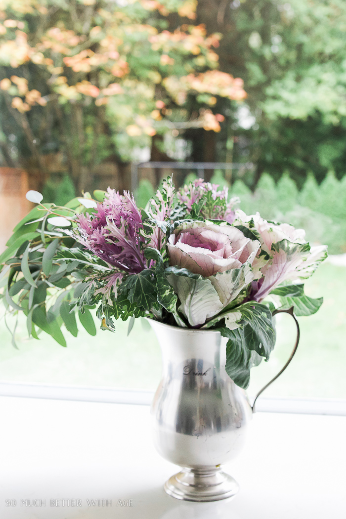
Q1. Determine the length of the purple ornamental kale @ (114,232).
[A] 5.2 centimeters [B] 11.2 centimeters [C] 7.7 centimeters
A1. B

Q2. Ignore everything else; how wide is the white ornamental kale @ (209,267)?
[A] 9.3 centimeters [B] 13.2 centimeters [C] 18.9 centimeters
A2. B

Q3. Looking at this picture, how long is the pitcher handle?
[A] 10.6 centimeters [B] 15.3 centimeters
A3. B

